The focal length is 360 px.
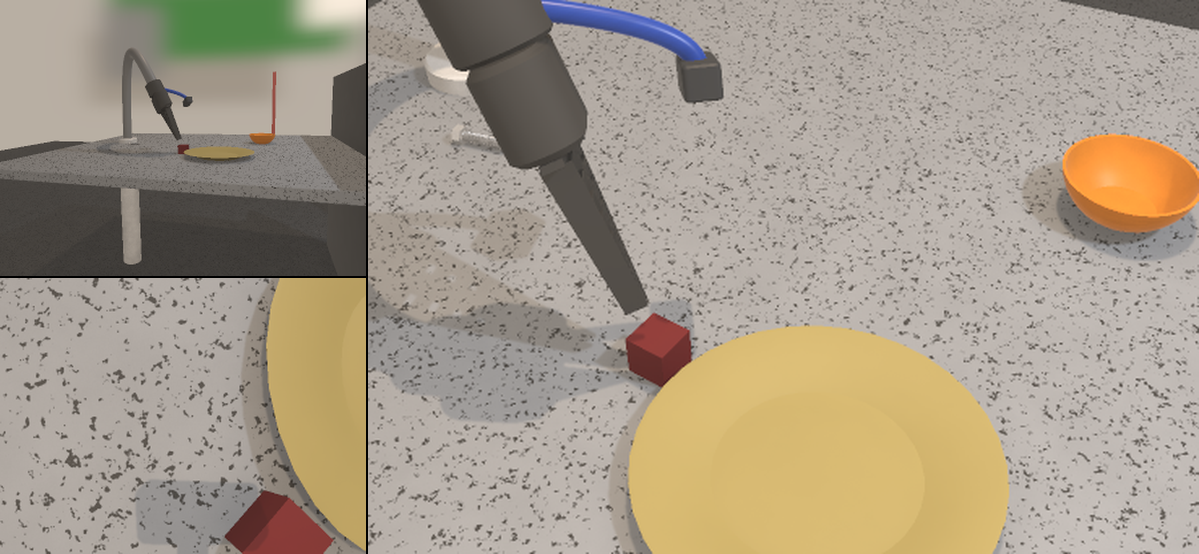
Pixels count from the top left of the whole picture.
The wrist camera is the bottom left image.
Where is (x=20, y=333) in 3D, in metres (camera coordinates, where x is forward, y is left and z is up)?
(0.171, 0.084, 0.042)

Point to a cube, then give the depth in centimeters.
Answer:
[278, 538], 14.7 centimeters

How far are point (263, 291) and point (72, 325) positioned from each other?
0.103 metres

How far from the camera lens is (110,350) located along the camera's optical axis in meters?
0.177

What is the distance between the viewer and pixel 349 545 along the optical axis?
0.605 feet

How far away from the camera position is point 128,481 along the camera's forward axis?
0.172m

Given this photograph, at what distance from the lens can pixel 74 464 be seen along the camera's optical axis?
0.557ft

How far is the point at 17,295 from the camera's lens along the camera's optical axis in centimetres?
17.2

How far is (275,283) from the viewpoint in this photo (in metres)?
0.192

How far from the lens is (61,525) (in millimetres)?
166

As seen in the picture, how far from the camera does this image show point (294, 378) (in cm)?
17.3

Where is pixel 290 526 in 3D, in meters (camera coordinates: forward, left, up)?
(0.148, -0.046, -0.048)
